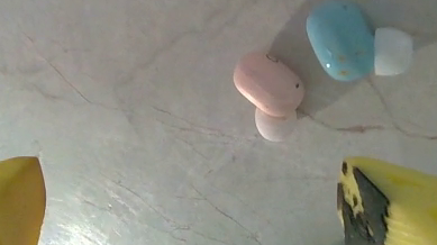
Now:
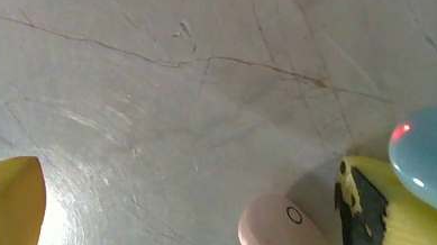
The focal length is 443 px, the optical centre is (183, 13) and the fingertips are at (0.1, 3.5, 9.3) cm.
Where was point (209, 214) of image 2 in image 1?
[215, 96]
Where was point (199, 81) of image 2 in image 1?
out of view
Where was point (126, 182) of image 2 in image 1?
[149, 93]
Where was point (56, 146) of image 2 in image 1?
[92, 83]
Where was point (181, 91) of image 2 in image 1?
[185, 0]
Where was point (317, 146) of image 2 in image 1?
[283, 8]
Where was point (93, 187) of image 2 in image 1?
[123, 108]
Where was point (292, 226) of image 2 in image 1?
[272, 64]
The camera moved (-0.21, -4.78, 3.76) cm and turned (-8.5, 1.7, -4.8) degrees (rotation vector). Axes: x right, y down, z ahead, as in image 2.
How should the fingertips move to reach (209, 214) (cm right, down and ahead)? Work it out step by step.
Same point in image 1: (215, 96)
Lens distortion: small
Without the rotation = (215, 96) rotated by (8.5, -1.7, 4.8) degrees = (197, 31)
Parallax in y = 31 − 214 = -183 px
Pixels from centre = 31 − 13 = 18 px
Depth = (focal length × move down − pixels from centre × move ahead) / parallax = (443 × (-4.78) − 18 × 3.76) / (-183) = (-2117.54 − 67.68) / (-183) = -2185.22 / (-183) = 11.9 cm
Right of the camera = (x − centre x) × depth / focal length = (209 − 183) × 11.9 / 443 = 0.7 cm
Down from the camera = (y − centre y) × depth / focal length = (214 − 13) × 11.9 / 443 = 5.4 cm
Offset = (right, down, depth) − fingertips = (0.7, 5.4, 11.9) − (0.1, 3.5, 9.3) = (0.6, 1.9, 2.6) cm
Between the fingers? no
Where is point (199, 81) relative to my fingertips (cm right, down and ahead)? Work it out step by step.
Same point in image 1: out of view, so can't triangulate
Depth by eye ≈ 11.1 cm
Right of the camera = (x − centre x) × depth / focal length = (199 − 183) × 11.1 / 443 = 0.4 cm
Down from the camera = (y − centre y) × depth / focal length = (81 − 13) × 11.1 / 443 = 1.7 cm
Offset = (right, down, depth) − fingertips = (0.4, 1.7, 11.1) − (0.1, 3.5, 9.3) = (0.3, -1.8, 1.8) cm
Between the fingers? no
